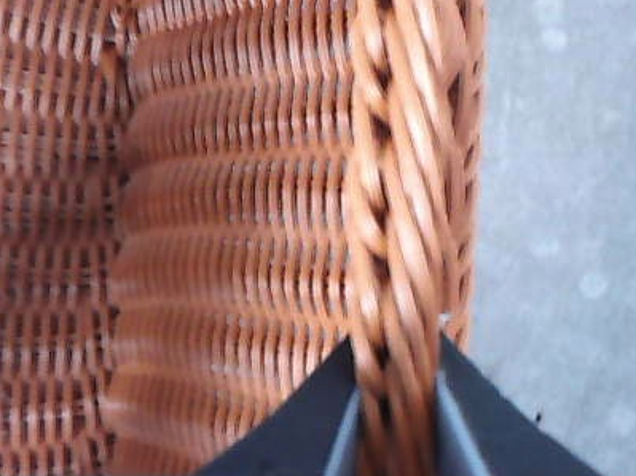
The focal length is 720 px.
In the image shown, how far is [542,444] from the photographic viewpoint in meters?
0.09

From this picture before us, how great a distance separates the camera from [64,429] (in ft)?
0.81

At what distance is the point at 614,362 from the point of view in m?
0.28

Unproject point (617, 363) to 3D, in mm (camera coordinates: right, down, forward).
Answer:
(122, 52, 283)

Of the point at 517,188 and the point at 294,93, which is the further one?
the point at 517,188

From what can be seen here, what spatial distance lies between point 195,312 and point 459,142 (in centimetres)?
11.4

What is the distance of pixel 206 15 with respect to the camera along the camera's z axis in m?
0.24

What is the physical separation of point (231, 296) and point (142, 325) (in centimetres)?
4.5

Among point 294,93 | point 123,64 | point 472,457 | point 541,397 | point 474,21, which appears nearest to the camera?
point 472,457

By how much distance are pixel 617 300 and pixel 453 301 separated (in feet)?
0.56

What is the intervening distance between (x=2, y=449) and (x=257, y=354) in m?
0.09

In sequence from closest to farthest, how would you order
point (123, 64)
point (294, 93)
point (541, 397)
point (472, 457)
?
point (472, 457), point (294, 93), point (123, 64), point (541, 397)

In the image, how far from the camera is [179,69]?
9.86 inches

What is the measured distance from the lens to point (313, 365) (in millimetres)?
195

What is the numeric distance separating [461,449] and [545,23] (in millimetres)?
258

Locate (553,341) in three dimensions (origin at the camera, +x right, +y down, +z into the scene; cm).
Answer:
(9.8, 4.4, 29.3)

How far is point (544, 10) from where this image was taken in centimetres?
30.6

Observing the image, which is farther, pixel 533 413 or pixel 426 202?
pixel 533 413

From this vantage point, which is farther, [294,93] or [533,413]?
[533,413]

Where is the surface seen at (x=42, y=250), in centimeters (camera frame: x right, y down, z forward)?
(-9.0, 0.4, 25.0)

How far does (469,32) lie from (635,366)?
19.1 centimetres

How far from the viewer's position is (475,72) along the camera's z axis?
0.15m

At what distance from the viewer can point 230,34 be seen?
0.776 feet
